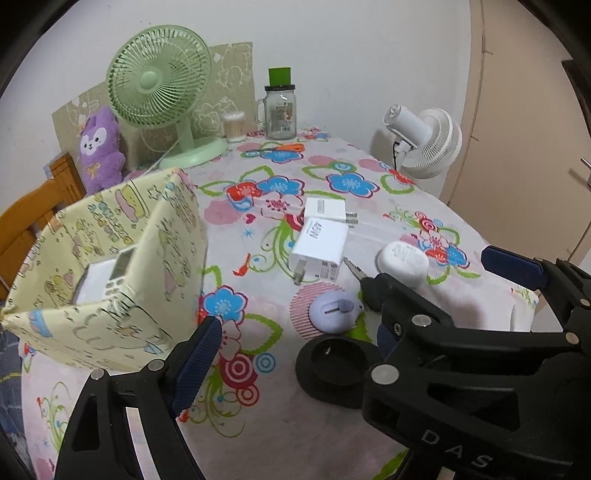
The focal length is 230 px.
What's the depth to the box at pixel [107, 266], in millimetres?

210 mm

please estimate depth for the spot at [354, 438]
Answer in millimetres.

115 mm

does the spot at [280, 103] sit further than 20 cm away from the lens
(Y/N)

Y

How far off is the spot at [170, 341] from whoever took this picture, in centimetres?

11.3 cm

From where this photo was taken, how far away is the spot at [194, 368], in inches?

3.0 in

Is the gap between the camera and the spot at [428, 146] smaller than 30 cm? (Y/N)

N

